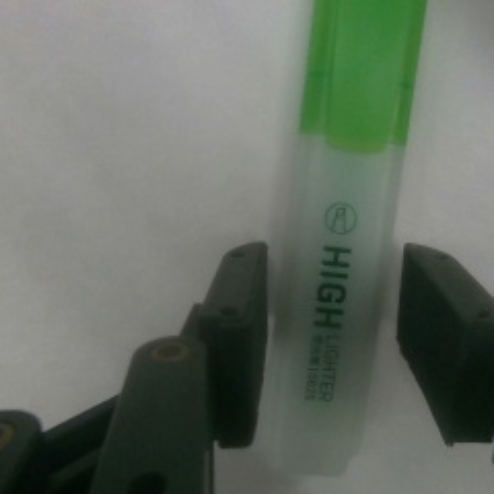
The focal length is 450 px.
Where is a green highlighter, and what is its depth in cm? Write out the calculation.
Location: (353, 256)
Edge pixels: (289, 227), (388, 240)
Apparent span = sqrt((388 - 289)^2 + (240 - 227)^2) = 100 px
Physical span: about 2.1 cm
Depth = focal length * physical span / apparent span = 450 * 2.1 / 100 = 9.4 cm
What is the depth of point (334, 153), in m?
0.088
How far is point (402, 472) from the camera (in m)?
0.135
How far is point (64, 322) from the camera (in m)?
0.122
